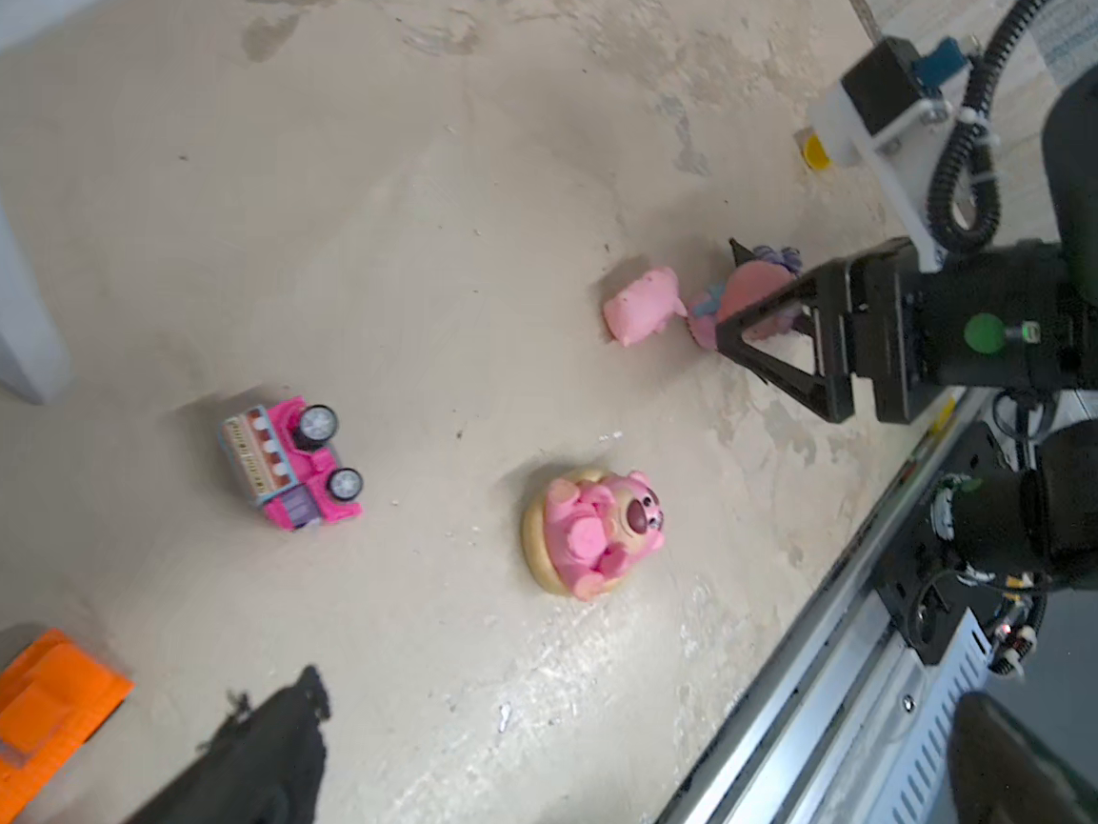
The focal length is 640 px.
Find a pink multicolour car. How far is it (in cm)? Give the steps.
Location: (293, 464)
Endpoints: (270, 407), (317, 523)
Size in the image = sqrt((317 - 270)**2 + (523 - 407)**2) = 125 px
True size ~ 4.2 cm
Distance = focal length * true size / size in the image = 640 * 4.2 / 125 = 21.5 cm
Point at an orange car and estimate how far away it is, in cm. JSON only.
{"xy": [17, 731], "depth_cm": 16.6}
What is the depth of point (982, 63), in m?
0.248
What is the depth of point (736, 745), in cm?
32.7
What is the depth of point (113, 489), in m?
0.216
